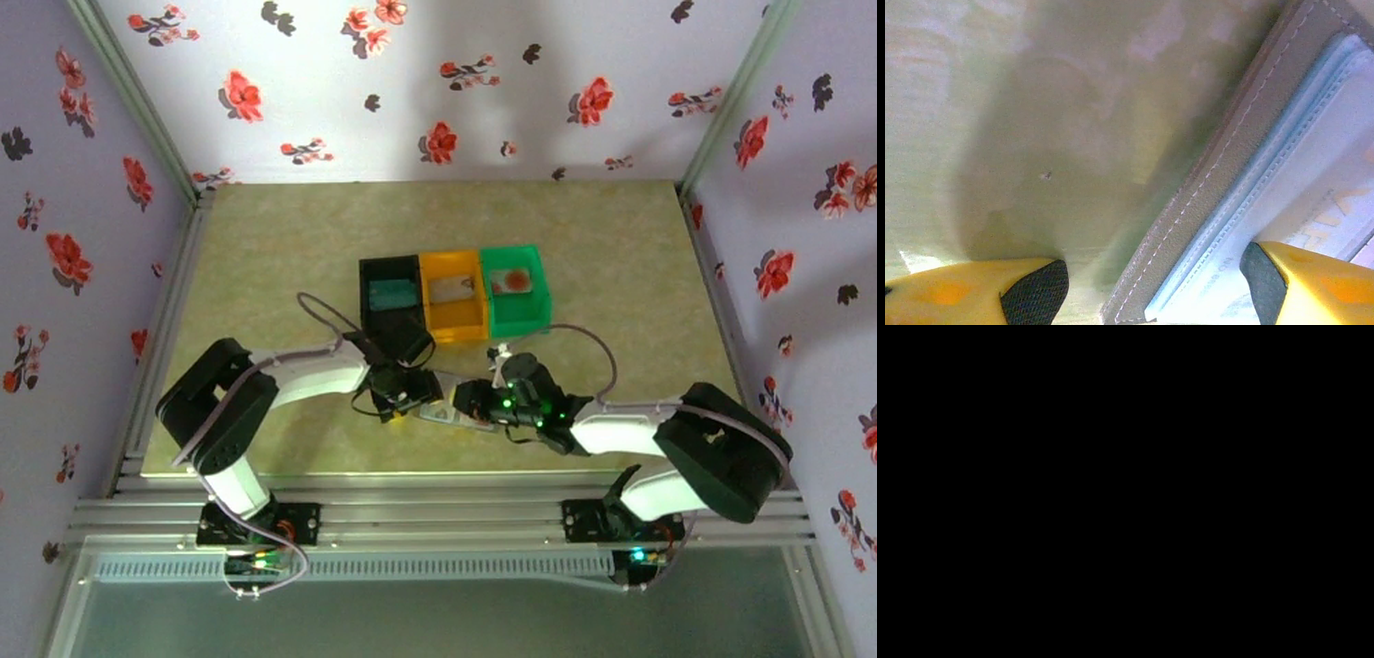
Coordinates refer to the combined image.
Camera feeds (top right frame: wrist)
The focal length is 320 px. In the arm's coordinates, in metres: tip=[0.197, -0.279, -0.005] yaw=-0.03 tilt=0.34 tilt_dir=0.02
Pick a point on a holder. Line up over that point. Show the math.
Holder: pixel (1243, 125)
Where the gripper would land: (1149, 236)
Offset right in the image ≈ 0.017 m
Offset up in the image ≈ 0.041 m
Image right, in the arm's axes = (cos(yaw), sin(yaw)) = (cos(-0.03), sin(-0.03)) = (1.000, -0.030)
Image up, in the arm's axes = (-sin(yaw), cos(yaw)) = (0.030, 1.000)
Move = offset right × image right + offset up × image up = 0.017 × (1.000, -0.030) + 0.041 × (0.030, 1.000) = (0.018, 0.040) m
Goal = tip + move = (0.197, -0.279) + (0.018, 0.040) = (0.215, -0.239) m
Distance to move = √(0.018² + 0.040²) = 0.044 m
Already lined up (within 0.02 m)? 0.044 ≥ 0.02, so no
